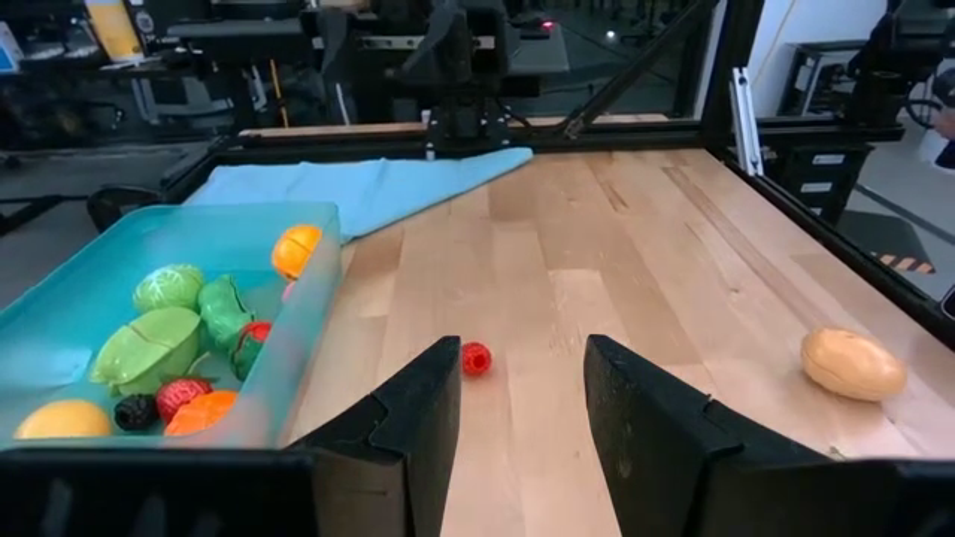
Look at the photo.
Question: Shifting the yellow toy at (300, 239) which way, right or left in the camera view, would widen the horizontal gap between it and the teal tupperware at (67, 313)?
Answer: Right.

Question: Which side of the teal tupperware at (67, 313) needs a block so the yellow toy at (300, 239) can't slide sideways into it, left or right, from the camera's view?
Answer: Right.

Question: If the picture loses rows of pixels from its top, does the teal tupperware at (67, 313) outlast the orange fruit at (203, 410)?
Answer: No.

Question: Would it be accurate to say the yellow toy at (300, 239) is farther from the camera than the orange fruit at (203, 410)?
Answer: Yes.

